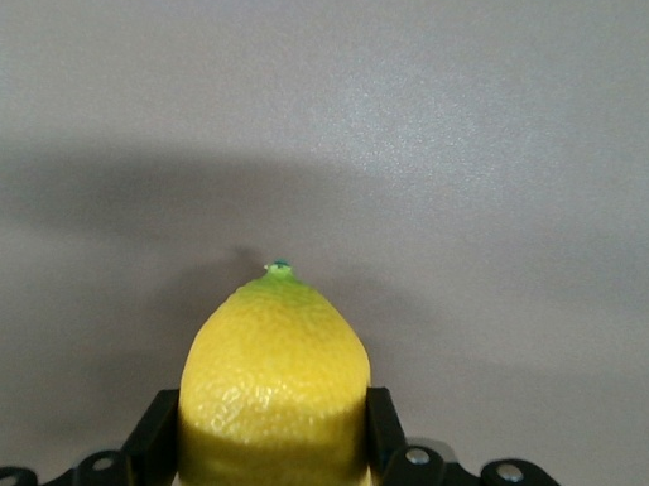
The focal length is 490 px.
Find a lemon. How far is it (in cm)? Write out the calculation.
Location: (275, 374)
Endpoints: (179, 395), (364, 395)
Size in the image = 364 − 179 = 185 px
Real size ≈ 5.4 cm
Depth = focal length × real size / size in the image = 490 × 5.4 / 185 = 14.3 cm
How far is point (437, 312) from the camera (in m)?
0.193
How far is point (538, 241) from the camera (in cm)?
18.9
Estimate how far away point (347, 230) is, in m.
0.187
